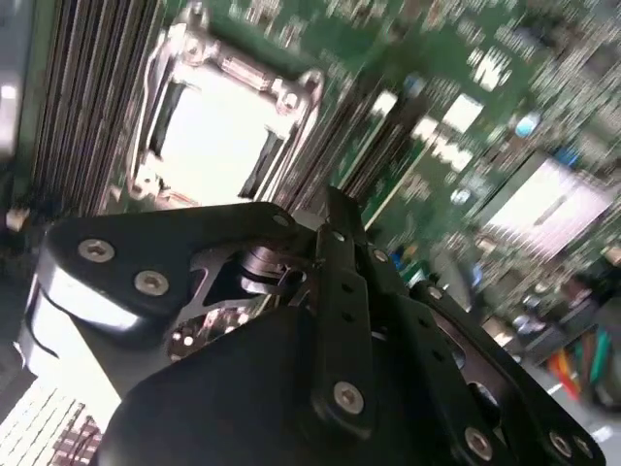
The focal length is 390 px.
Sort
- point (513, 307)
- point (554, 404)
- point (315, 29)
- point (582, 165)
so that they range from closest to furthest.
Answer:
point (554, 404)
point (315, 29)
point (582, 165)
point (513, 307)

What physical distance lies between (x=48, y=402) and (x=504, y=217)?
10.45 inches

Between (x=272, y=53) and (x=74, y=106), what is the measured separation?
0.10m

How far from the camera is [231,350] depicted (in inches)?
2.84

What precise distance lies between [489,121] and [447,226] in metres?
0.06

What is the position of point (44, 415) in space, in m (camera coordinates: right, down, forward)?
(-0.146, 0.102, 0.209)

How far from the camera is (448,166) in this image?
0.19 meters

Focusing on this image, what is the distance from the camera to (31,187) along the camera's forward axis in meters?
0.21

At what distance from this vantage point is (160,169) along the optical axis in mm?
192

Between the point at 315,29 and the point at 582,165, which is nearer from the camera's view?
the point at 315,29

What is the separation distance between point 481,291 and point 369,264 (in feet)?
0.44

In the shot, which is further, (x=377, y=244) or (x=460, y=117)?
(x=377, y=244)

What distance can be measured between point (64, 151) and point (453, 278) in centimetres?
20.1

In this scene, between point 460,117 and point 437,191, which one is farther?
point 437,191

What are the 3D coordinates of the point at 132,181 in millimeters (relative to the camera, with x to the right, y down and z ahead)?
(-94, -26, 203)

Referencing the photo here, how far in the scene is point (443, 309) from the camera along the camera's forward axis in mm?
115

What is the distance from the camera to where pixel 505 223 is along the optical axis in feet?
0.63

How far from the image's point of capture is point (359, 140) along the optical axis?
0.18m

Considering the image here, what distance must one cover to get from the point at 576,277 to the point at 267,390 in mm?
220

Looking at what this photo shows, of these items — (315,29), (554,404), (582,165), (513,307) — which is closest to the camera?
(554,404)

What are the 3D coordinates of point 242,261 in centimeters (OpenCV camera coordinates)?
(-2.0, 0.9, 11.2)

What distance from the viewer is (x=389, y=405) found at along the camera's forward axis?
0.07 meters

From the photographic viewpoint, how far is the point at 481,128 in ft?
0.59
